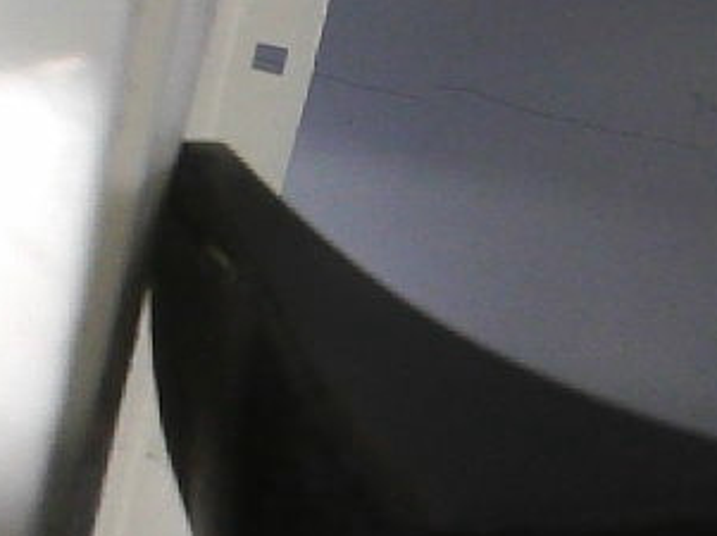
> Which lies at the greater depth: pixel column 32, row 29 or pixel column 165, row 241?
Pixel column 165, row 241.
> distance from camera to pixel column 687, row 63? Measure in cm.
94.5 cm.
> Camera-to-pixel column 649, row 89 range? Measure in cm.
94.0 cm.
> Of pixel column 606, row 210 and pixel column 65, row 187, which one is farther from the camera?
Pixel column 606, row 210.
